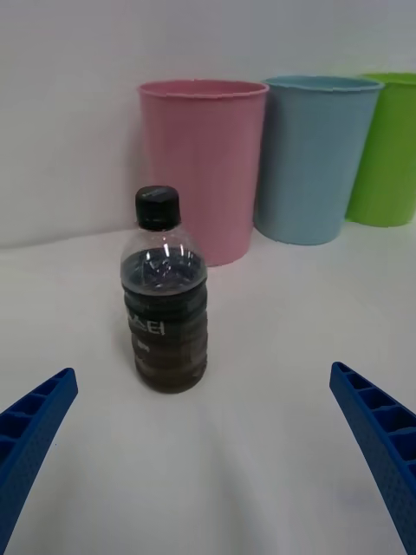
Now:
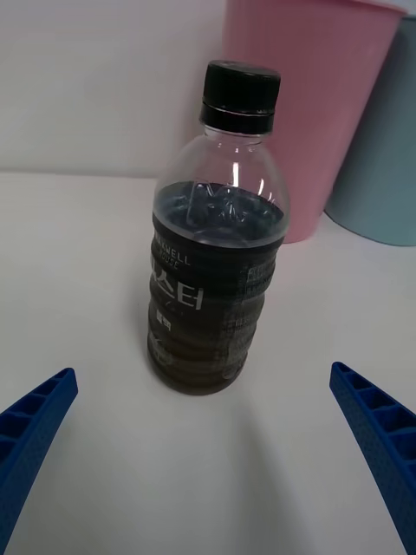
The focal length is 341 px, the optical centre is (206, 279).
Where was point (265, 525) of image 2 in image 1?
[234, 459]
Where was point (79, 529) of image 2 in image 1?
[117, 489]
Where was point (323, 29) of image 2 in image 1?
[212, 116]
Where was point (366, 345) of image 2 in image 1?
[293, 329]
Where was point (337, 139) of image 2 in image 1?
[244, 181]
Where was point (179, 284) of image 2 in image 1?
[148, 322]
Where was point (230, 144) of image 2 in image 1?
[159, 236]
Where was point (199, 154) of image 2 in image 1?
[142, 243]
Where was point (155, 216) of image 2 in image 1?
[122, 283]
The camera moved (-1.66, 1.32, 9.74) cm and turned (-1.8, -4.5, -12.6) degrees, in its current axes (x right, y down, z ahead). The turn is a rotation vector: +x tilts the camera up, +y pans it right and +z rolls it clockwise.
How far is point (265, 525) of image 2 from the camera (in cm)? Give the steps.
In image 1: (234, 459)
Lens distortion: small
With the camera's turn undone = (234, 459) rotated by (1.8, 4.5, 12.6) degrees = (222, 451)
Disparity in y = 451 - 525 = -74 px
Pixels from centre = 451 - 279 = 172 px
Depth = (focal length * move down - pixels from centre * move ahead) / disparity = (341 * 1.32 - 172 * 9.74) / (-74) = (450.12 - 1675.28) / (-74) = -1225.16 / (-74) = 16.6 cm
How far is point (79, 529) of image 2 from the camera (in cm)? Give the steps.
In image 1: (117, 489)
Lens distortion: small
With the camera's turn undone = (117, 489) rotated by (1.8, 4.5, 12.6) degrees = (106, 450)
Disparity in y = 450 - 529 = -79 px
Pixels from centre = 450 - 279 = 171 px
Depth = (focal length * move down - pixels from centre * move ahead) / disparity = (341 * 1.32 - 171 * 9.74) / (-79) = (450.12 - 1665.54) / (-79) = -1215.42 / (-79) = 15.4 cm
